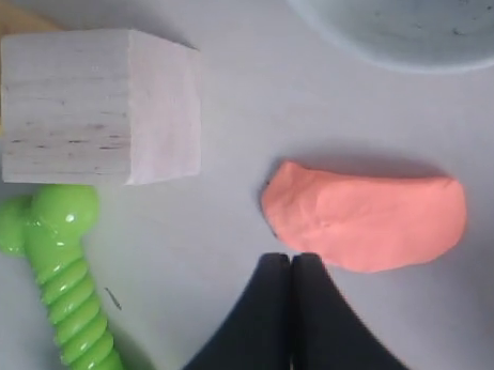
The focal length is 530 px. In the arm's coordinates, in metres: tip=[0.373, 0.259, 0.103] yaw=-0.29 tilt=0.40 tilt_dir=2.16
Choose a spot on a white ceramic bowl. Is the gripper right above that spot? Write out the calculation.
White ceramic bowl: at (416, 39)
Where the gripper would land: (366, 199)
Offset right in the image ≈ 0.019 m
Offset up in the image ≈ 0.067 m
Image right, in the arm's axes = (cos(yaw), sin(yaw)) = (cos(-0.29), sin(-0.29)) = (0.958, -0.286)
Image up, in the arm's axes = (-sin(yaw), cos(yaw)) = (0.286, 0.958)
Move = offset right × image right + offset up × image up = 0.019 × (0.958, -0.286) + 0.067 × (0.286, 0.958) = (0.037, 0.059) m
Goal = tip + move = (0.373, 0.259) + (0.037, 0.059) = (0.410, 0.318) m
Distance to move = √(0.037² + 0.059²) = 0.070 m
Lined up (within 0.02 m)? 0.070 ≥ 0.02, so no
